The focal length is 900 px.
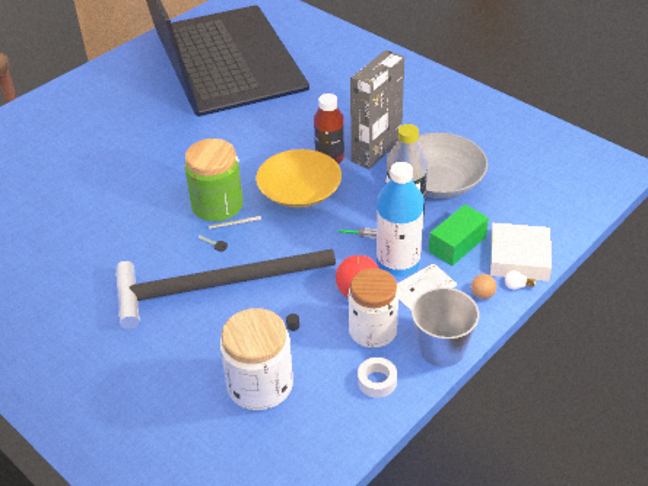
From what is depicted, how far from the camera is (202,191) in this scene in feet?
4.549

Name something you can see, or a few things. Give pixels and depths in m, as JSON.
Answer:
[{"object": "bowl", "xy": [298, 177], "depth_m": 1.501}, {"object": "jar", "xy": [213, 180], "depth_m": 1.368}, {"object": "bottle", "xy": [329, 129], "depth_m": 1.471}]

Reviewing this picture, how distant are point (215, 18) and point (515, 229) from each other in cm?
84.3

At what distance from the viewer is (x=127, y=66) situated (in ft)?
5.770

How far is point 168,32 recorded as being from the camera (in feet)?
4.969

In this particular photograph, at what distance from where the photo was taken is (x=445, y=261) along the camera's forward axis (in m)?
1.356

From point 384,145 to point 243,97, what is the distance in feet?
0.990

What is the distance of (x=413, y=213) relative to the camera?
1.257 metres

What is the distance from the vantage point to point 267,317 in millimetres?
1147

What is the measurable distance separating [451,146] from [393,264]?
0.955 ft

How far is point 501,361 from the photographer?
205.3 centimetres

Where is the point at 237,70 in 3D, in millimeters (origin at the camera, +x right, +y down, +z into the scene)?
(-166, -329, 1715)

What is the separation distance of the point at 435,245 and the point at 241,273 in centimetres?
29.1

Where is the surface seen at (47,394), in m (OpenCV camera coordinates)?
(-0.363, 0.199, 1.207)

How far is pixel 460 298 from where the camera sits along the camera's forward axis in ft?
3.993

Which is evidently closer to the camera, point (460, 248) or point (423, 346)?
point (423, 346)
